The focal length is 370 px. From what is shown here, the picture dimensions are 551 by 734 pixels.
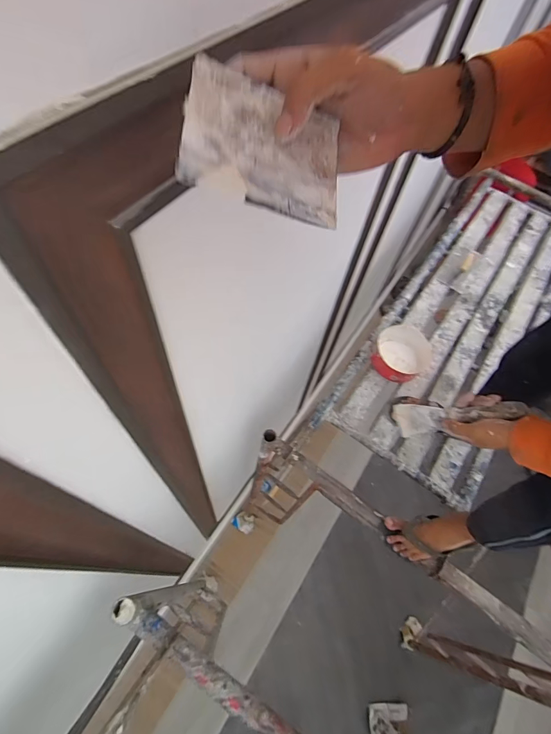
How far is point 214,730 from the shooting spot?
2.063 m

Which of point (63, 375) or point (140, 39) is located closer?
point (140, 39)

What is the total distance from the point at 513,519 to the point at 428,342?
0.690 m

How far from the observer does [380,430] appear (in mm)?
1128

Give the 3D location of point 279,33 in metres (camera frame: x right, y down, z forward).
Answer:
(0.004, -0.309, 0.345)

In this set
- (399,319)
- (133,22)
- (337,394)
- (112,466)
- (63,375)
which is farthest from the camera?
(399,319)

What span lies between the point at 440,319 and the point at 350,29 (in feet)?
3.442

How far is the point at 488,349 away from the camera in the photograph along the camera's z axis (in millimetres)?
1310

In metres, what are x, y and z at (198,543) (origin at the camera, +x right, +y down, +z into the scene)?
(-0.430, 0.988, 2.089)

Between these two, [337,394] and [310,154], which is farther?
[337,394]

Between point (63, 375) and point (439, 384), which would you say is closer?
point (63, 375)

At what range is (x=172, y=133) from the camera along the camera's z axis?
31.9 centimetres

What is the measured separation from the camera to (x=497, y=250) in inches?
61.71

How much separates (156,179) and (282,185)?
0.148 m

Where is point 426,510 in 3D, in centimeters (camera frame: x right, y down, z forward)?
(98.9, 94.3, 244.8)

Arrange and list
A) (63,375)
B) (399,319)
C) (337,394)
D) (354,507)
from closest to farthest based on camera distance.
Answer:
(63,375) → (354,507) → (337,394) → (399,319)

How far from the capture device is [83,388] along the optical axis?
39.4cm

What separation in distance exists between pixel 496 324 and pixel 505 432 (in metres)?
0.991

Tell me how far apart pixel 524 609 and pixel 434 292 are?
6.679ft

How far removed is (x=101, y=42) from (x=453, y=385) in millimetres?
1253

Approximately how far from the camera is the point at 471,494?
1.042m

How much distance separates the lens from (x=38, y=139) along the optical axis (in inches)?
8.72

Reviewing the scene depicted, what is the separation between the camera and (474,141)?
0.325 meters
